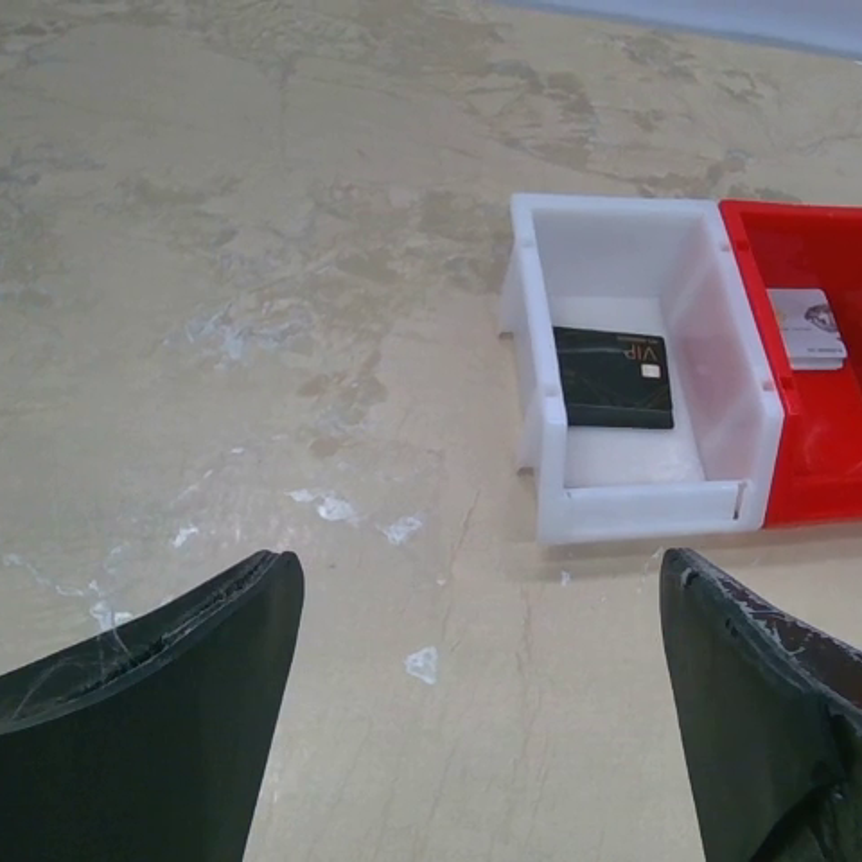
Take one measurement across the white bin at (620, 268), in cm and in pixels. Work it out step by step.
Physical span ≈ 18.4 cm
Edges: (630, 198), (653, 536)
Span in the image = sqrt((653 - 630)^2 + (536 - 198)^2) = 339 px
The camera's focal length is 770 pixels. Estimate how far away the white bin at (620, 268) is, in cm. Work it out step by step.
Distance = focal length * physical span / span in the image = 770 * 18.4 / 339 = 41.8 cm
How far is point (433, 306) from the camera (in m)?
0.47
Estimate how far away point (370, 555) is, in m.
0.39
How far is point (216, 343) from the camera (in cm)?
42.9
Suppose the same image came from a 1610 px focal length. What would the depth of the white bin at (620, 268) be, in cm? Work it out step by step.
Distance = focal length * physical span / span in the image = 1610 * 18.4 / 339 = 87.4 cm
